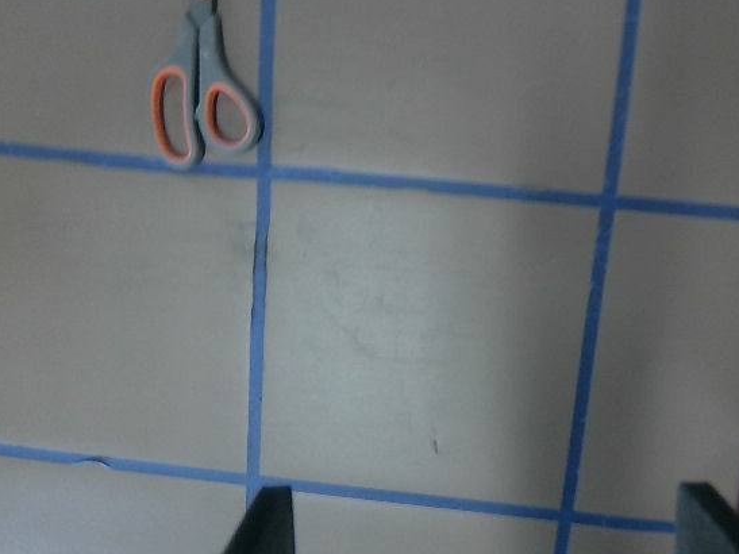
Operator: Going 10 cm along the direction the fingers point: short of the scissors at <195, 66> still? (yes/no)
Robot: Yes
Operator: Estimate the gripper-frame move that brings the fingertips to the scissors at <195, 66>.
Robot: Left 17.6 cm / up 17.2 cm / forward 29.1 cm
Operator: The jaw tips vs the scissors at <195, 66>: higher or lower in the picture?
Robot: Lower
